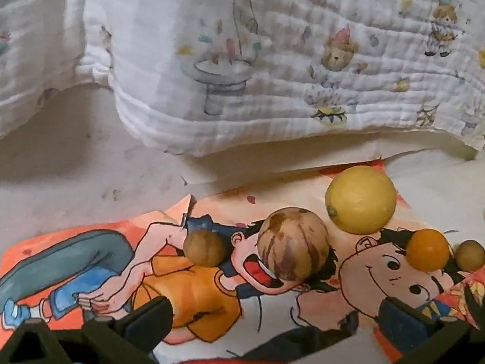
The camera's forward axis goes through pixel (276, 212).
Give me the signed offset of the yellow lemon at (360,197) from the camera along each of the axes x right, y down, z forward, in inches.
2.6, -0.7, 9.5
